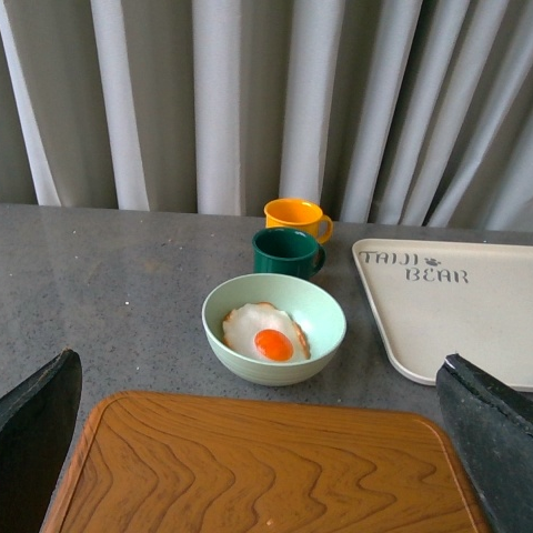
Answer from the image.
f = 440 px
Operator: Quick check: width of the pale green bowl, in inches? Number only.
Robot: 4.9
Operator: Does the pale green bowl or the wooden board at pixel (163, 461) sit farther from the camera?
Robot: pale green bowl
